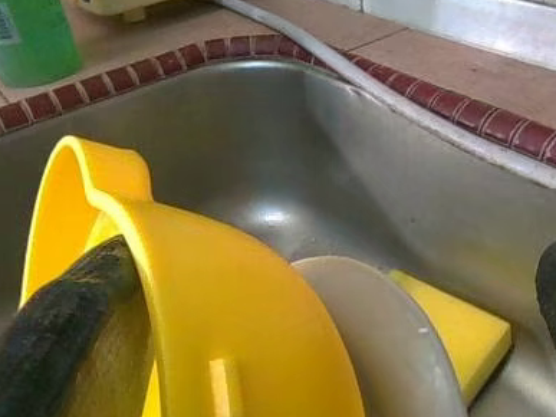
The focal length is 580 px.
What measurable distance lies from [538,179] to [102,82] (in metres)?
0.294

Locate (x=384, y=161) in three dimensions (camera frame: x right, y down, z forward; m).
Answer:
(0.068, -0.029, 0.366)

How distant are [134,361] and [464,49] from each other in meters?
0.353

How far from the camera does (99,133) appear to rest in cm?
41.6

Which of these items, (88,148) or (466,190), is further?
(466,190)

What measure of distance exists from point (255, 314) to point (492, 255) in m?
0.260

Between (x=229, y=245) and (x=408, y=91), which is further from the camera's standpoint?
(x=408, y=91)

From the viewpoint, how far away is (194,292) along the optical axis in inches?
3.20

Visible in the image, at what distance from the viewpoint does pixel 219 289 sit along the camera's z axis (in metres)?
0.084

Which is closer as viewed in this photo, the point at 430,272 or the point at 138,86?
the point at 430,272

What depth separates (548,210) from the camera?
10.47 inches

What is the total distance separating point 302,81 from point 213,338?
1.150ft

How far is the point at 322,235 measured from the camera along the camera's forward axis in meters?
0.448

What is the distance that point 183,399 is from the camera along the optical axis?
7.2cm

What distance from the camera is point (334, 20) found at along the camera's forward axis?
1.473ft

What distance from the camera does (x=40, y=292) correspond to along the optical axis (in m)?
0.077

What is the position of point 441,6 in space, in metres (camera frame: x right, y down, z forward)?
(0.112, -0.138, 0.393)
